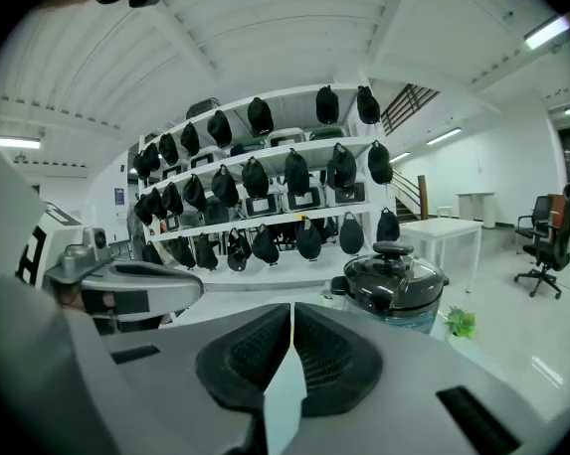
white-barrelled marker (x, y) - not in the image
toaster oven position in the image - not in the image
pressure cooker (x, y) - [398, 282]
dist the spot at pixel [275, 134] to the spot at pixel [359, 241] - 38.0 inches
